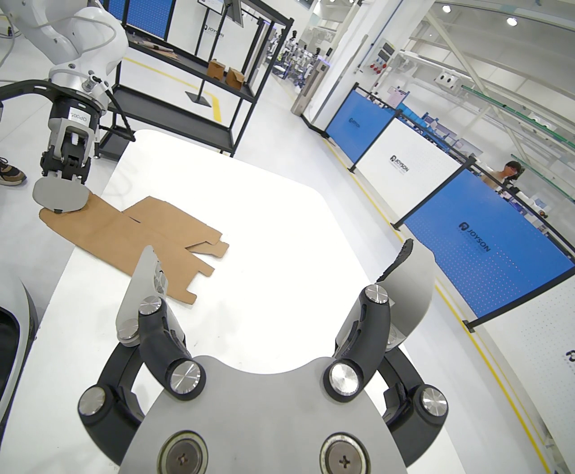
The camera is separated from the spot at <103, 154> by 127 centimetres.
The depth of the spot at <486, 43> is 341 centimetres.
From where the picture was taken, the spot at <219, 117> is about 244 centimetres away.
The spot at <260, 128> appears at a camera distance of 304 centimetres.
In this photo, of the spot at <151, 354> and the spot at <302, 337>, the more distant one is the spot at <302, 337>.
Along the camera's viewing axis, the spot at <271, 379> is 6 centimetres out.
